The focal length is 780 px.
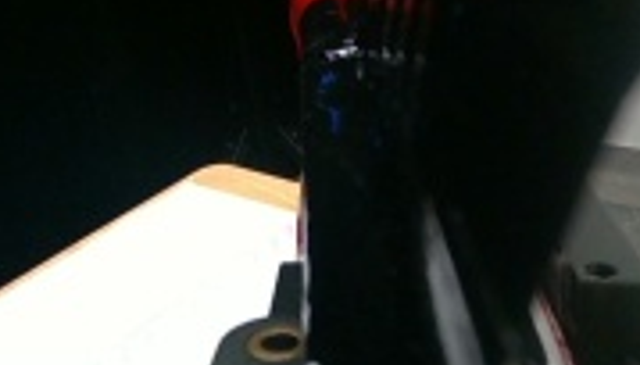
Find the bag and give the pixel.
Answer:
(437,191)

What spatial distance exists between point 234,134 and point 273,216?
1025 millimetres

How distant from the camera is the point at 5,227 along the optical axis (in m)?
1.361

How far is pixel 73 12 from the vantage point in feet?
4.527

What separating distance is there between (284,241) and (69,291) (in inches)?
6.14

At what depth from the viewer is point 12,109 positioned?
1329mm

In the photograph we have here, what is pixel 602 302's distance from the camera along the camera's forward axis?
7.4 centimetres

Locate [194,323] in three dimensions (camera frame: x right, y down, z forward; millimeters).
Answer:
(-80, 92, 517)

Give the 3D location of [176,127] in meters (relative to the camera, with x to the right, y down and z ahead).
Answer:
(-0.285, -0.113, 1.601)

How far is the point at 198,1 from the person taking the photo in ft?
4.883

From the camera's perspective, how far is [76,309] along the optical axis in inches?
21.64

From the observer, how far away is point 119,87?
148.2 centimetres

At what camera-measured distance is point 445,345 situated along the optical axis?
0.061 metres

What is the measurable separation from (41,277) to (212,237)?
0.419 feet
